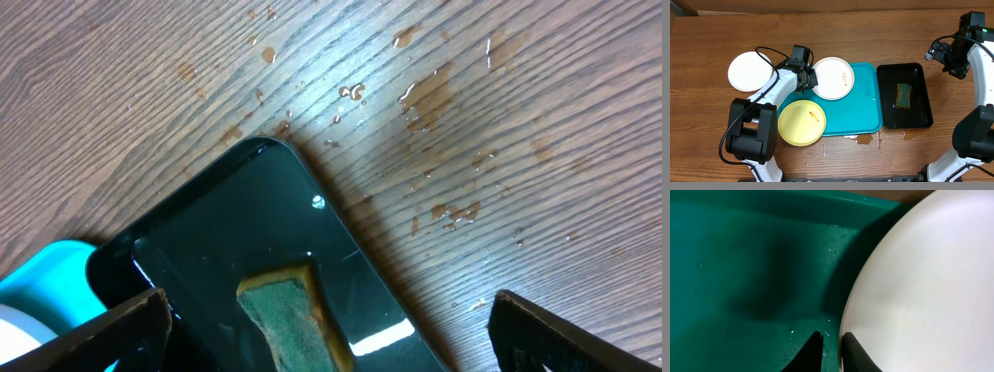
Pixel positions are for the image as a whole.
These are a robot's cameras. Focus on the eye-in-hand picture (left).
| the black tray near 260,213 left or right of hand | left |
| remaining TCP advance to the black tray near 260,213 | 14 cm |
